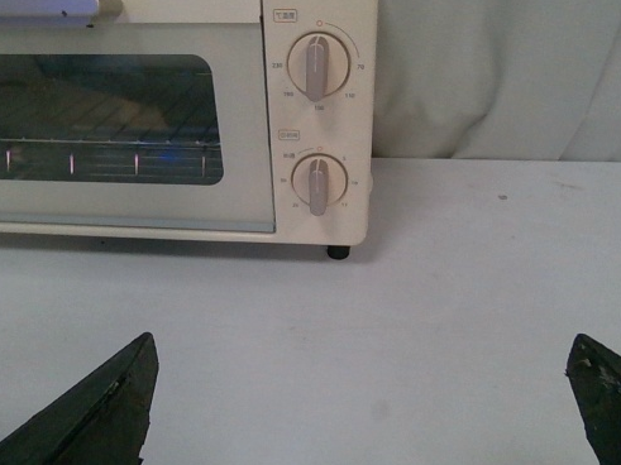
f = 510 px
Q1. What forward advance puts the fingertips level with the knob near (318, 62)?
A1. 21.4 cm from the fingertips.

